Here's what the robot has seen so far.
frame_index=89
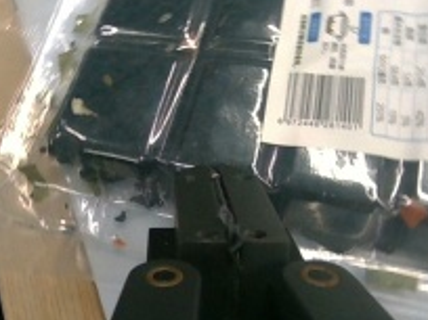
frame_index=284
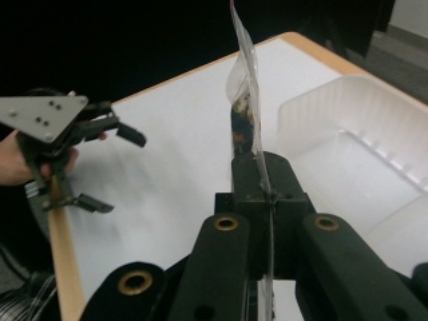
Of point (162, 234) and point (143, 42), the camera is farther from point (143, 42).
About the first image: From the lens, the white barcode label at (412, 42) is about 12.6 cm away.
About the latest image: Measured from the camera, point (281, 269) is 7.8 cm away.
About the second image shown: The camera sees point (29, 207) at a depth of 55.1 cm.
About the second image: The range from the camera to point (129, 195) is 41.1 cm.
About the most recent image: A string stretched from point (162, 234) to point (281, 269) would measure 30.4 cm.
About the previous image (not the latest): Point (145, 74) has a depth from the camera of 13.6 cm.
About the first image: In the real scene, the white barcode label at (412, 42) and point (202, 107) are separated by 5.8 cm, point to point.
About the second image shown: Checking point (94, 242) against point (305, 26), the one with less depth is point (94, 242).
